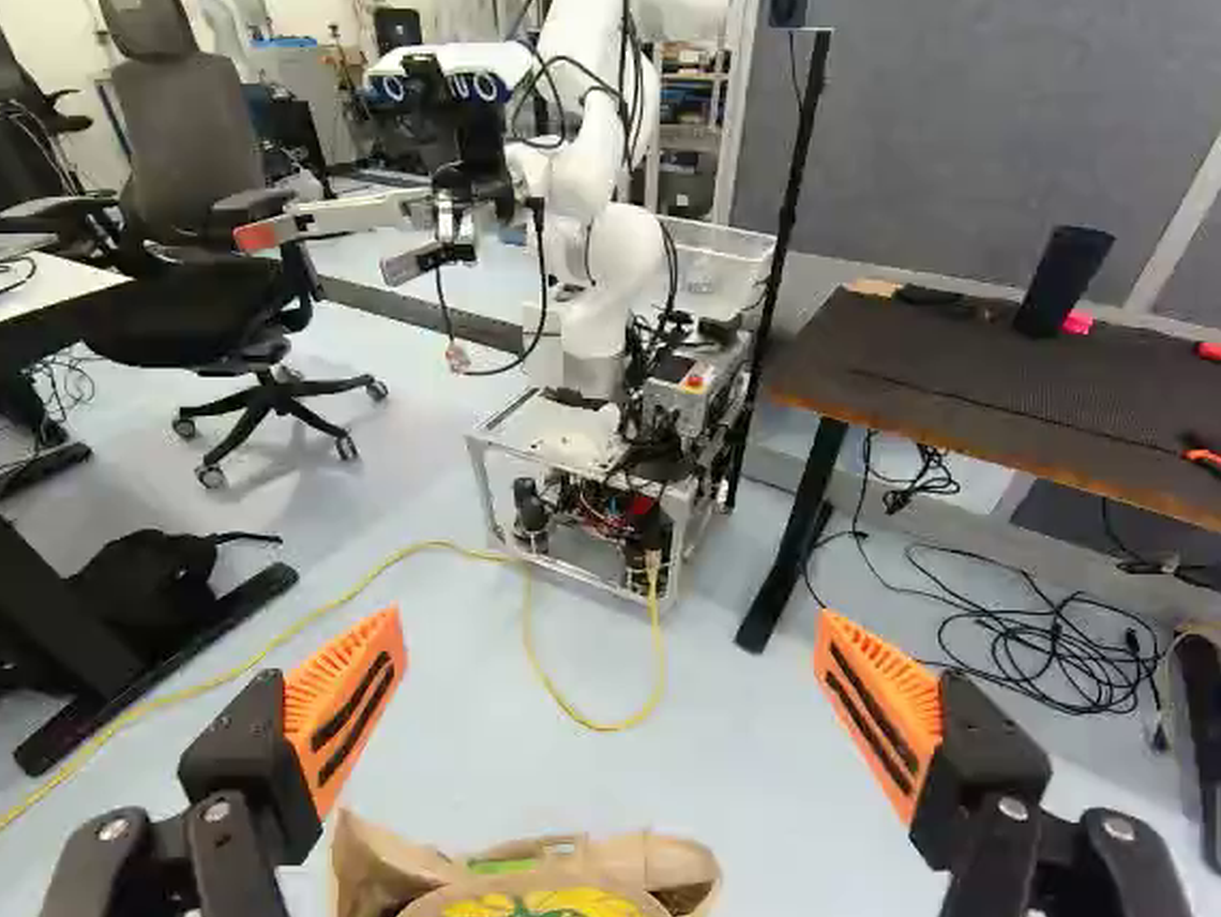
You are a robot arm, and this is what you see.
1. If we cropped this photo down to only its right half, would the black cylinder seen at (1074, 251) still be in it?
Yes
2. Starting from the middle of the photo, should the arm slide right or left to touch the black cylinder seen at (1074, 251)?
Right
